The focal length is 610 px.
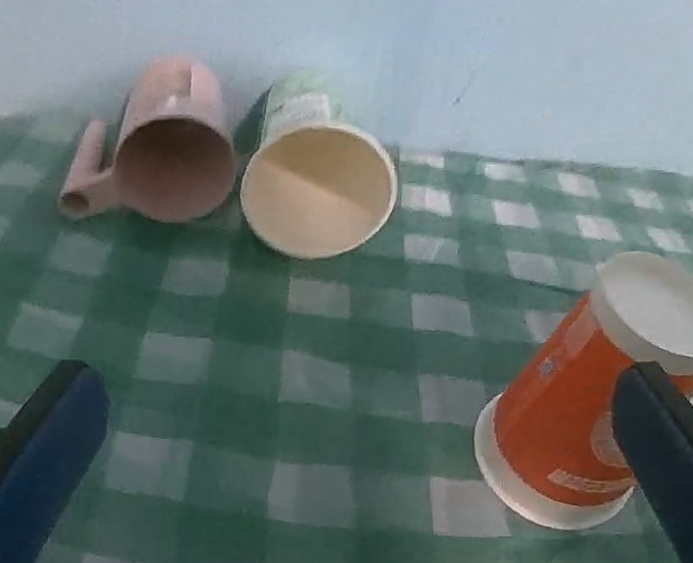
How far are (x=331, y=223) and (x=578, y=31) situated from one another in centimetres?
24.8

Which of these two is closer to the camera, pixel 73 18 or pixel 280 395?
pixel 280 395

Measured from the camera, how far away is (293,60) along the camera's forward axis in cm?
41.9

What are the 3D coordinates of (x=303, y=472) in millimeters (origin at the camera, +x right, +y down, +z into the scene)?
(-19, 84, 258)

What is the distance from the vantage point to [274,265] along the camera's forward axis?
0.352m

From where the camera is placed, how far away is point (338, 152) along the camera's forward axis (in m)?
0.333

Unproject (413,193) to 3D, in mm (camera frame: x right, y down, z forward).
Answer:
(48, -62, 432)

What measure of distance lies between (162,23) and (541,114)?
30.4 centimetres

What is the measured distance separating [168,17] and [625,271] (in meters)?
0.339

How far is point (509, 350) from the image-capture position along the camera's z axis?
1.091 ft

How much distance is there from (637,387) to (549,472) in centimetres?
15.5

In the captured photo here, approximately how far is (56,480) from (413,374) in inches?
9.32

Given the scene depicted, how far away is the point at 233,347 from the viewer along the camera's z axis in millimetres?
303

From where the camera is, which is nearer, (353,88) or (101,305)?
(101,305)

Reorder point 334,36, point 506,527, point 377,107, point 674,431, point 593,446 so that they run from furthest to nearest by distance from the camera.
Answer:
point 377,107 → point 334,36 → point 506,527 → point 593,446 → point 674,431

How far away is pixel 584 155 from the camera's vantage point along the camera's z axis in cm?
49.9

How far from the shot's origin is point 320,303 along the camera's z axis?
0.336 metres

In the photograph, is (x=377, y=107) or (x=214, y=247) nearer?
(x=214, y=247)

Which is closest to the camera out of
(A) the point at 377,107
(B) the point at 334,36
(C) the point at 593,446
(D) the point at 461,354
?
(C) the point at 593,446

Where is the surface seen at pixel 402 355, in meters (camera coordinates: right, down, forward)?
(0.029, 0.039, 0.318)

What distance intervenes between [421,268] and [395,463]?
0.140m

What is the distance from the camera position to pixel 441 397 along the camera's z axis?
0.302 metres

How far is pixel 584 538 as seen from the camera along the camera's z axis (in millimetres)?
249
